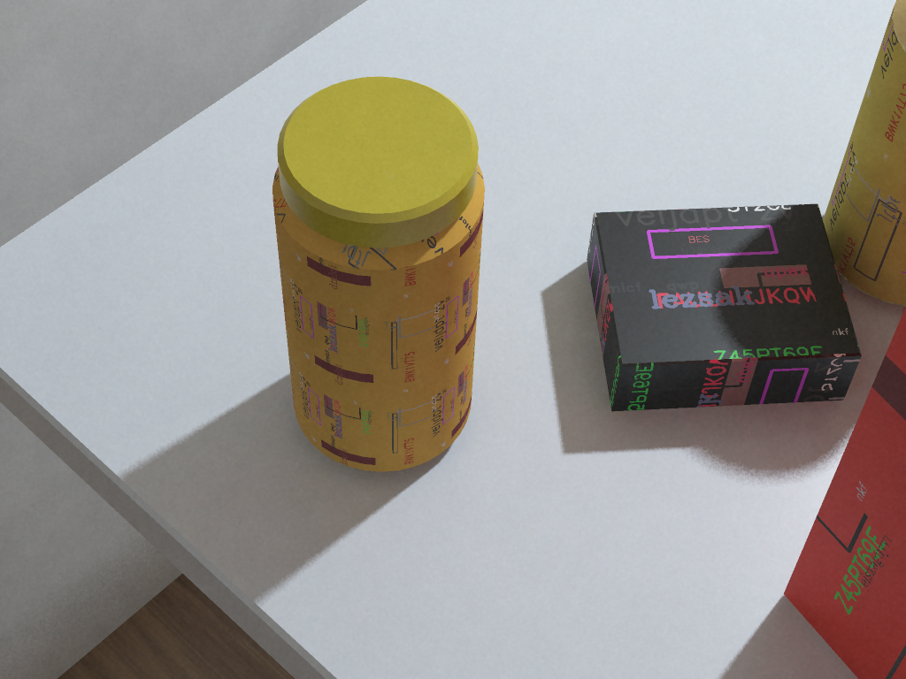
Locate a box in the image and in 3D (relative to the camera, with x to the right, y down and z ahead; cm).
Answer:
(719, 308), at (9.8, -1.2, 56.8)

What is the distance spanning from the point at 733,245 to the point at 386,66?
0.186 meters

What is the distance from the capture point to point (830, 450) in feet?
1.863

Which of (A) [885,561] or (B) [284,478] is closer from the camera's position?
(A) [885,561]

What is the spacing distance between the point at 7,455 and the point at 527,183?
49.6 centimetres

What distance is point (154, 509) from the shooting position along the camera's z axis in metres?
0.546

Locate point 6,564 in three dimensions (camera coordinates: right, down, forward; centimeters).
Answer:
(-30.9, 15.6, 107.2)

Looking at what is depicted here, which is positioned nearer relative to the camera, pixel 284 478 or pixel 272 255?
pixel 284 478

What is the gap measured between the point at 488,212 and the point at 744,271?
0.112m

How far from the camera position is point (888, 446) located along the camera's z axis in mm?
438

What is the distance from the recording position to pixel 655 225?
59.1cm

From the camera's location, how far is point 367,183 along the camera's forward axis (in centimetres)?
45.3

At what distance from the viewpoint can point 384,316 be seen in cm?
47.8

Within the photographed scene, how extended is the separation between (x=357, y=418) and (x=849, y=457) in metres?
0.164

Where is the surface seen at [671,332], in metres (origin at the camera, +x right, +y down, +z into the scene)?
(0.079, -0.002, 0.561)

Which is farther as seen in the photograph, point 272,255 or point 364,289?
point 272,255

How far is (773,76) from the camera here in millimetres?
685

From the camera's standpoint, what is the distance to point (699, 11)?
709mm
